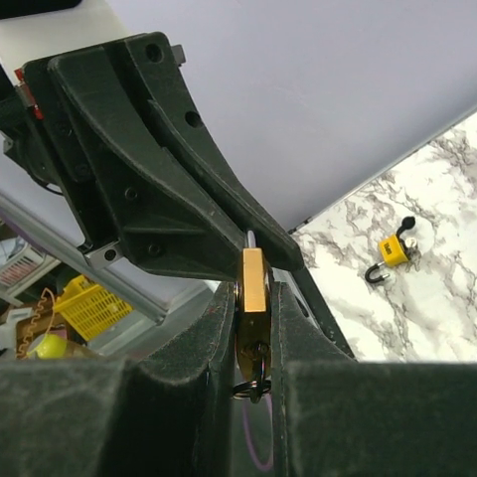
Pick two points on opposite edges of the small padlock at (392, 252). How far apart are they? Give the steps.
Real size: about 5.0 cm
Edge pixels: (381, 240), (402, 262)
Size in pixels = sqrt((402 - 381)^2 + (262 - 240)^2) = 30 px
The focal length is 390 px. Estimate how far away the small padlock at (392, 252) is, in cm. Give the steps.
Distance from the camera = focal length * real size / size in pixels = 390 * 5.0 / 30 = 65.0 cm
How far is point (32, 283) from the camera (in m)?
2.201
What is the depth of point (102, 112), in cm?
15.3
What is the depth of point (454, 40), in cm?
71.3
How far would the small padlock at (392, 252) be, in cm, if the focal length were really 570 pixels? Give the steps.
Distance from the camera = focal length * real size / size in pixels = 570 * 5.0 / 30 = 95.0 cm
